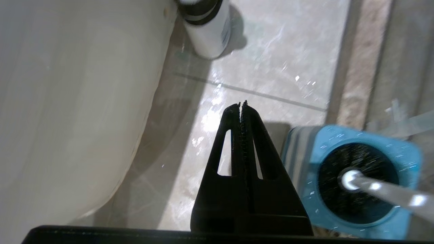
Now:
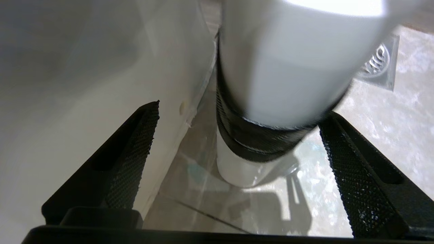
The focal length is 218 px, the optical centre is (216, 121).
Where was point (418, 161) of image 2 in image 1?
[324, 26]
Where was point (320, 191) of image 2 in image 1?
[260, 55]
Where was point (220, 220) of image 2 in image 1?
[200, 80]
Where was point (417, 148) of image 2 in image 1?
[325, 17]
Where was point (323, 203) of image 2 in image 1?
[261, 61]
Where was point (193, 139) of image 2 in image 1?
[177, 35]
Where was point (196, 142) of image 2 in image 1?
[180, 36]
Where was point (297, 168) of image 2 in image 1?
[246, 43]
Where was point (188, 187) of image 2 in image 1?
[179, 64]
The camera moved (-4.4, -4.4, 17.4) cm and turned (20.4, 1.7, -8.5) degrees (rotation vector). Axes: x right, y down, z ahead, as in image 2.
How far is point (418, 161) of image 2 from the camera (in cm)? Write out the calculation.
Same point in image 1: (324, 26)
Lens distortion: too large to triangulate
Depth by eye ≈ 25.4 cm
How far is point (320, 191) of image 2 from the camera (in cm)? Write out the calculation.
Same point in image 1: (260, 55)
Lens distortion: small
With the camera's turn undone = (260, 55) rotated by (-20.4, -1.7, 8.5) degrees = (255, 141)
Shift in x = 255 - 320 = -65 px
Pixels from centre = 255 - 216 = 39 px
Depth = (focal length * move right - pixels from centre * move ahead) / shift = (218 * (-4.4) - 39 * 17.4) / (-65) = (-959.2 - 678.6) / (-65) = -1637.8 / (-65) = 25.2 cm
